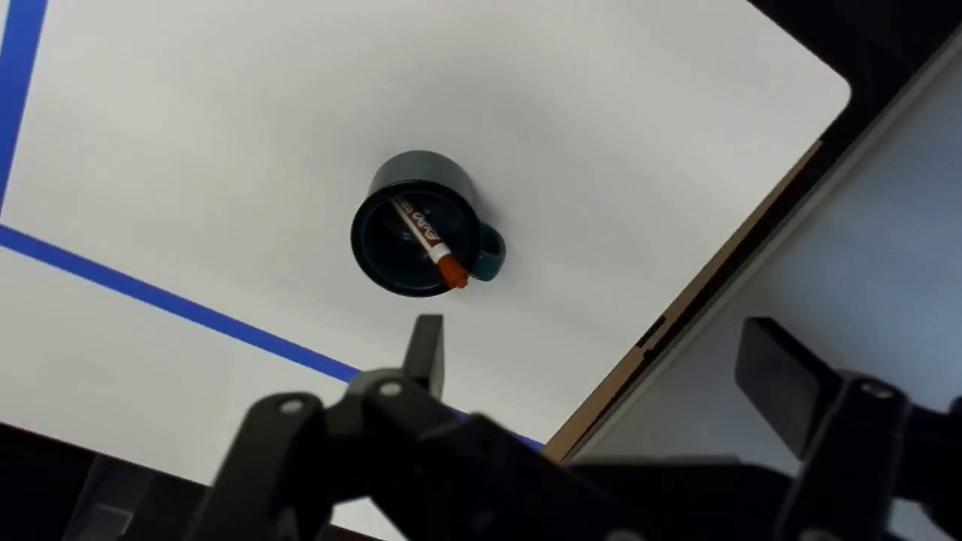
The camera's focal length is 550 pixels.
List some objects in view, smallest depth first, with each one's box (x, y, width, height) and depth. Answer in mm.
- orange marker: [391, 196, 78, 93], 431 mm
- dark green mug: [351, 150, 155, 147], 465 mm

